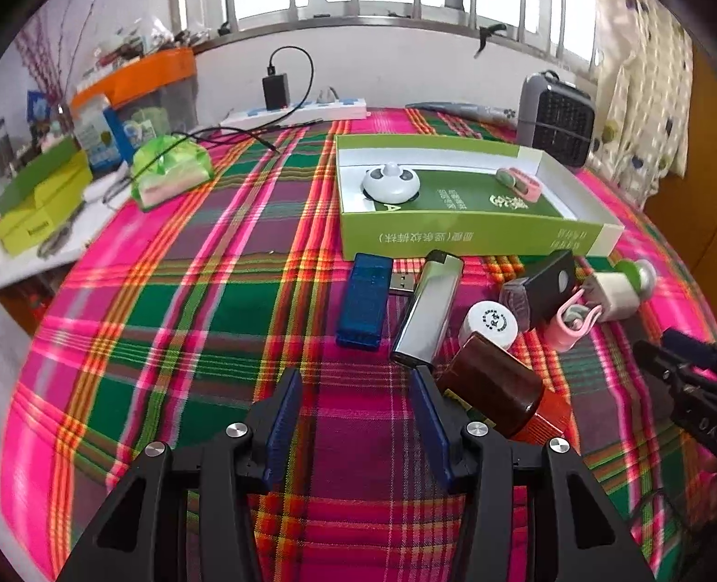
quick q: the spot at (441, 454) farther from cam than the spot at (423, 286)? no
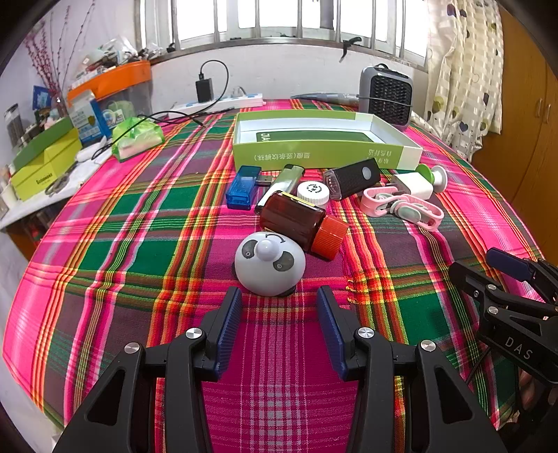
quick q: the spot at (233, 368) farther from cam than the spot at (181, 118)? no
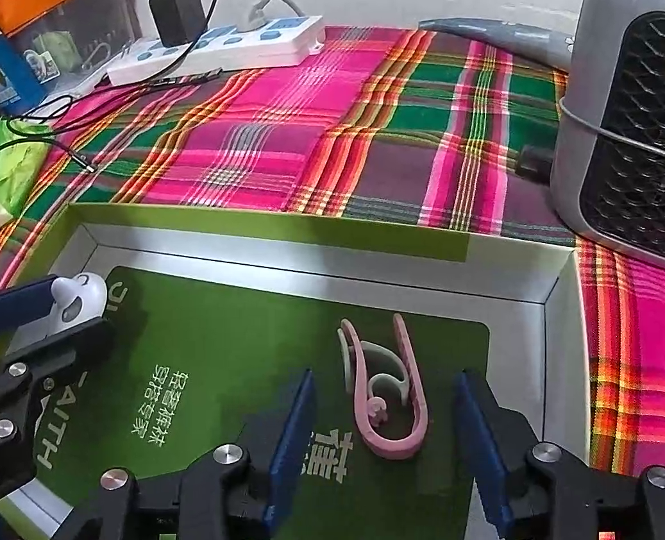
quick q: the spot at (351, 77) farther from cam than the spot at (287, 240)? yes
